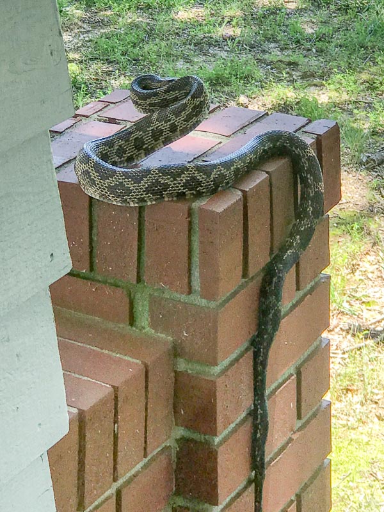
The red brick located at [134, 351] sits 4 feet from the camera.
